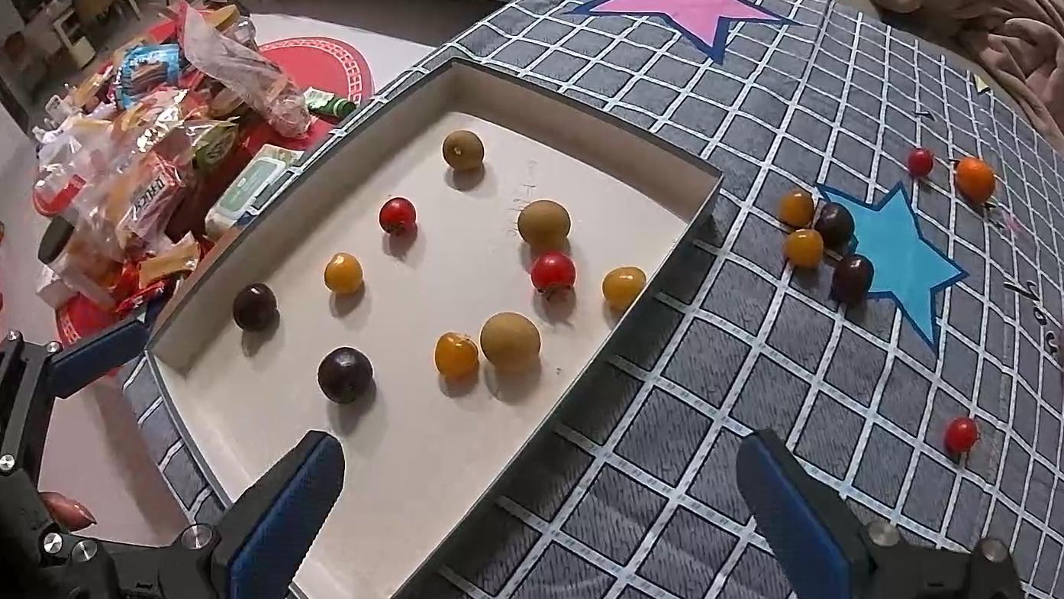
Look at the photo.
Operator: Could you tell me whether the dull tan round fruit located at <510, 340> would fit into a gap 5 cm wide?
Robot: yep
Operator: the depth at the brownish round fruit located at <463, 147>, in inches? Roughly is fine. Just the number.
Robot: 11
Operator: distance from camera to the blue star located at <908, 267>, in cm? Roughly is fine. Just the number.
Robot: 24
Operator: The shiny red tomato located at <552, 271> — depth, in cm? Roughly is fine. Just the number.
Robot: 23
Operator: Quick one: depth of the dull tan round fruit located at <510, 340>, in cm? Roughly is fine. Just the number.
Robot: 21
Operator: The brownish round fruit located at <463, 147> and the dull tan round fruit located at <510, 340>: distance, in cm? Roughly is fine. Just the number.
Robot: 13
